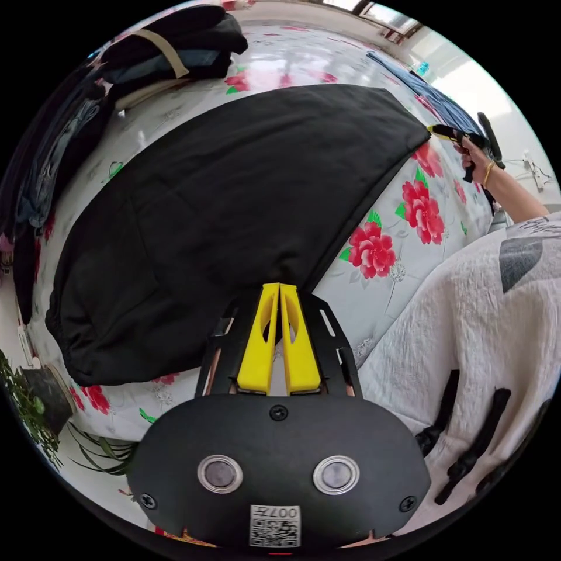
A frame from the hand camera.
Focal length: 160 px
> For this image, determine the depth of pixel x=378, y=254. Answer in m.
about 0.205 m
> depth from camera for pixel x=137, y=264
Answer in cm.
about 14.2 cm
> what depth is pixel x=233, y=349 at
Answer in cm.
about 7.3 cm
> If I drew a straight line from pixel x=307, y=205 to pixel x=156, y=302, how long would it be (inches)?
about 8.3 in
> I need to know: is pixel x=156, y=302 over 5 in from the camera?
yes
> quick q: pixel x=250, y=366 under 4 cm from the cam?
no
